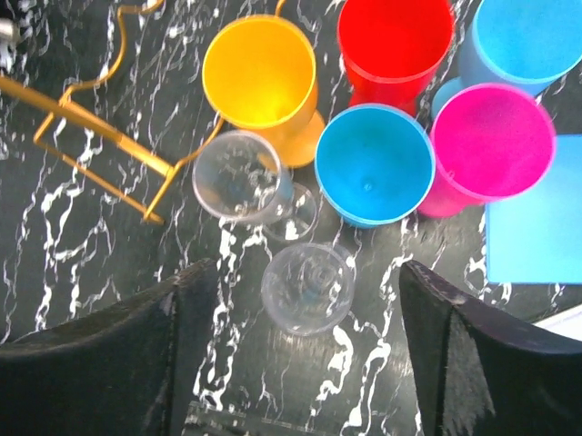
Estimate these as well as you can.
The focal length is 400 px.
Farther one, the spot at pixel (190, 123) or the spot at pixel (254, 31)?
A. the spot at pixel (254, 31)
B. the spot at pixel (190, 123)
B.
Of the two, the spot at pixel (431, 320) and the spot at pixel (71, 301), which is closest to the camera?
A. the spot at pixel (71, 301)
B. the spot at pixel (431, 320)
B.
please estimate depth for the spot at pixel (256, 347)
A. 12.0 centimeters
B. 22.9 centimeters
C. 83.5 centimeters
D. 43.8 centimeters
D.
